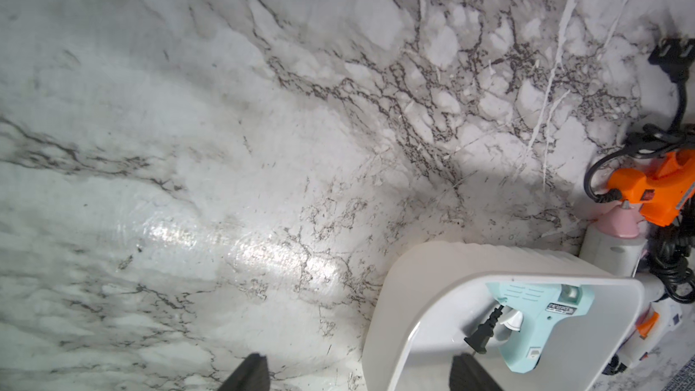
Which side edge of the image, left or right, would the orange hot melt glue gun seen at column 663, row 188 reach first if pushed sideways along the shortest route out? Right.
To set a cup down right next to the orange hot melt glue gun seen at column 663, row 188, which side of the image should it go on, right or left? Right.
